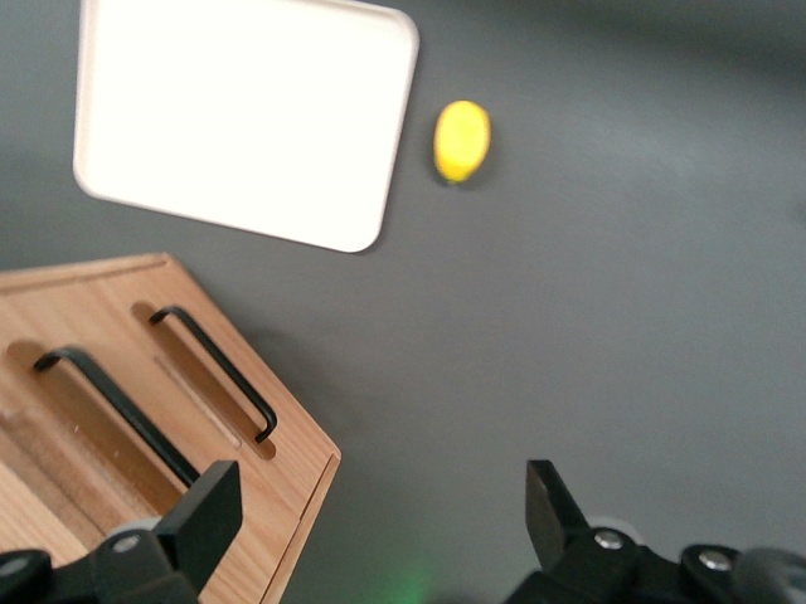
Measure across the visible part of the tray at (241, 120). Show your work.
Physical size ≈ 38.9 cm
Opposite edges: (78, 69), (400, 137)
Apparent size = √((400 − 78)² + (137 − 69)²) = 329 px
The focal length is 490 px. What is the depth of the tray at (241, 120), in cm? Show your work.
Distance = focal length × physical size ÷ apparent size = 490 × 38.9 ÷ 329 = 57.9 cm
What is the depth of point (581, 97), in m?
0.53
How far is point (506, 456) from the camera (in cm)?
62.3
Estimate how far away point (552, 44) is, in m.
0.52
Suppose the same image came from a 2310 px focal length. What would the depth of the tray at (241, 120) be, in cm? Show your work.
Distance = focal length × physical size ÷ apparent size = 2310 × 38.9 ÷ 329 = 273.1 cm
